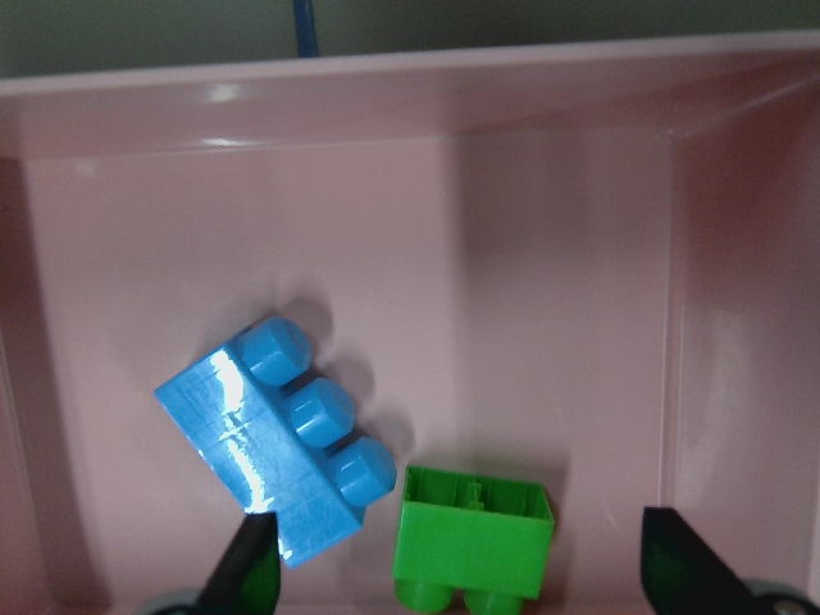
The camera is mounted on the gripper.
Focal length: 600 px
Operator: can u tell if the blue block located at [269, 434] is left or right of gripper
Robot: left
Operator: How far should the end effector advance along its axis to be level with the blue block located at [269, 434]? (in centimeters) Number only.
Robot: 8.3
